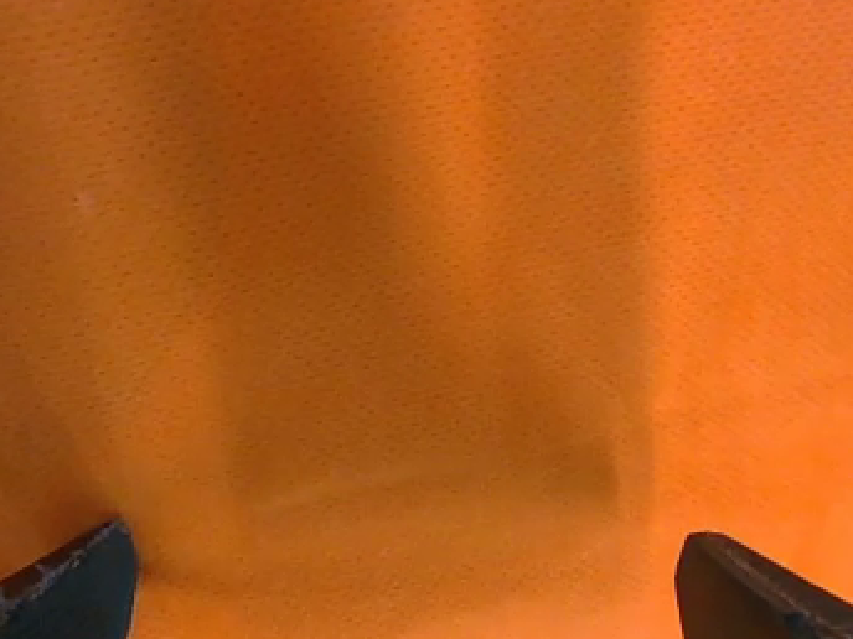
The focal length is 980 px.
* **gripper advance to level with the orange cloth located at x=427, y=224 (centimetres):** 3.0
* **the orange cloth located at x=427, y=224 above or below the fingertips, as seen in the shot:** above
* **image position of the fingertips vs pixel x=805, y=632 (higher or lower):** higher
